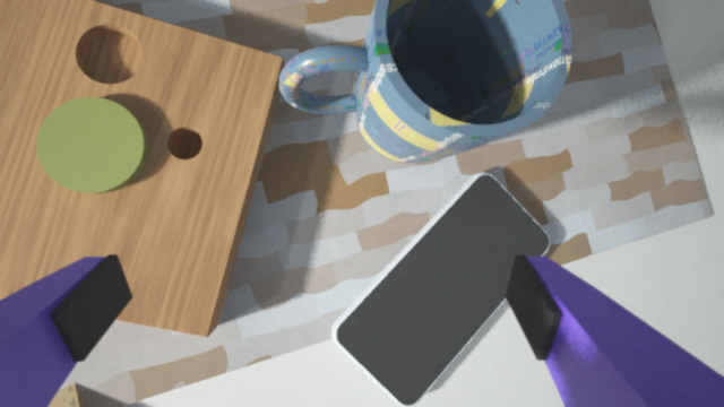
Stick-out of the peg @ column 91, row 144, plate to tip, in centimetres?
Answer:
0.6
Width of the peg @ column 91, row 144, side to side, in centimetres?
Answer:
4.6
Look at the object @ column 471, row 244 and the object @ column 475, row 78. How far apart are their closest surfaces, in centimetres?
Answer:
2.4
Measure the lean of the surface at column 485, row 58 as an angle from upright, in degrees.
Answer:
4
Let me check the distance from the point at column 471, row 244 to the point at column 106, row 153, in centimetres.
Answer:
20.2
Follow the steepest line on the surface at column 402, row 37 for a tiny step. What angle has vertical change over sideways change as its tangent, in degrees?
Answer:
85
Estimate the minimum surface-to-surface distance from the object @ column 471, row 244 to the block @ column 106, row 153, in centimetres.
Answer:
6.3
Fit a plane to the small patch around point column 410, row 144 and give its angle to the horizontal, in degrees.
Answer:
87
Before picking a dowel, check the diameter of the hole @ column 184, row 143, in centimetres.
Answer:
1.7
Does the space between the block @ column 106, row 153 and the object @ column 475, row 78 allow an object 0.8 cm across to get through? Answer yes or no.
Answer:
Yes
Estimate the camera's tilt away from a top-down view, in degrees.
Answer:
10
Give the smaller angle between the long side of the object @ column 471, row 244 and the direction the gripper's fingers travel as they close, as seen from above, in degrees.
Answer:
45
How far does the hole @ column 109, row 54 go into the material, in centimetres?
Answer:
0.9
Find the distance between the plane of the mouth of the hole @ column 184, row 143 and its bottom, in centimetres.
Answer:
2.0
